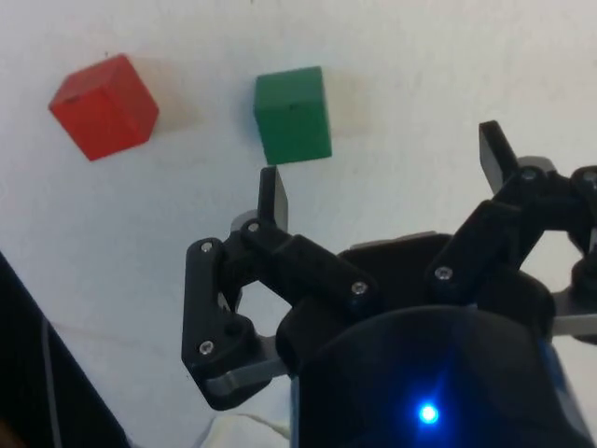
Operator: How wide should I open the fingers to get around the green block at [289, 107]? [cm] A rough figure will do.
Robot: 5 cm.
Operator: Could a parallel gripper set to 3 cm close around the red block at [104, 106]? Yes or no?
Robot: No.
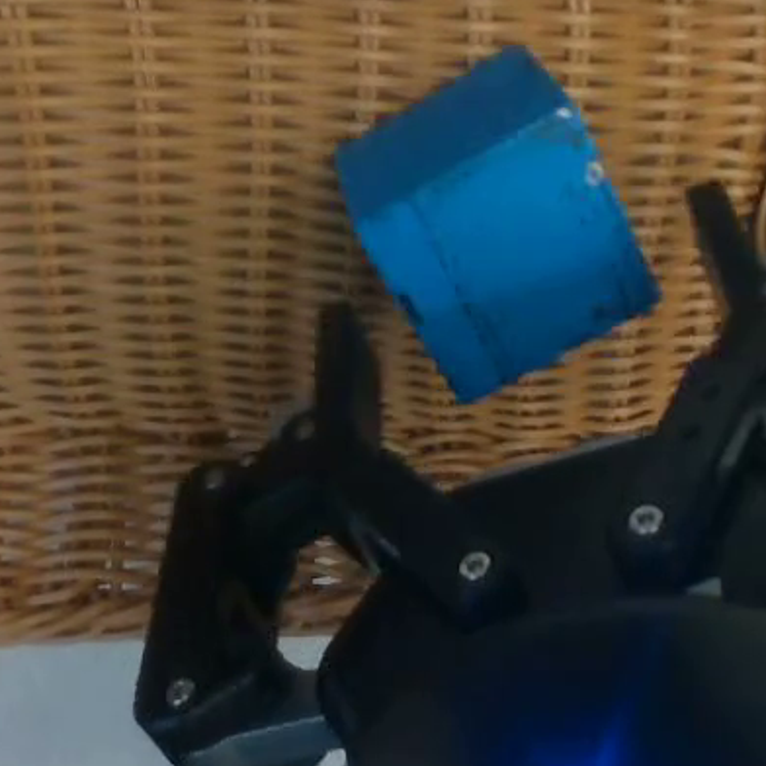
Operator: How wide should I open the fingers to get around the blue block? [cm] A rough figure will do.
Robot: 5 cm.
